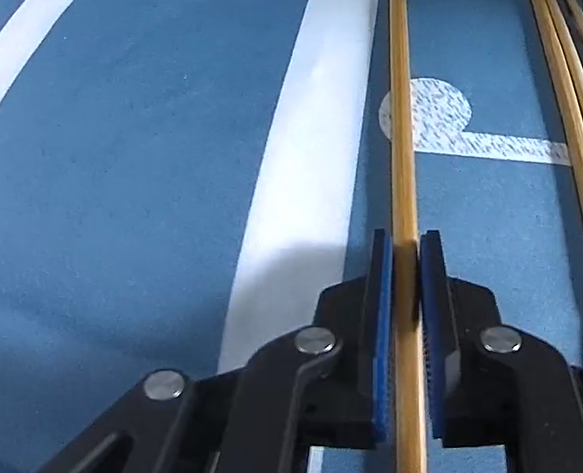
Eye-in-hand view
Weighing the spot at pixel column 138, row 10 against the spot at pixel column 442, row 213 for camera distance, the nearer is the spot at pixel column 442, row 213.
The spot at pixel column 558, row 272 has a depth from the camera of 131 mm.
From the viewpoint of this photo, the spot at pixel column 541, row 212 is 139 mm away.
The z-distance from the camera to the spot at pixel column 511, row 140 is 151 mm.
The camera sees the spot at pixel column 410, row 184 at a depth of 139 mm.
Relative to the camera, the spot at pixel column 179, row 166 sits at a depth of 147 mm.
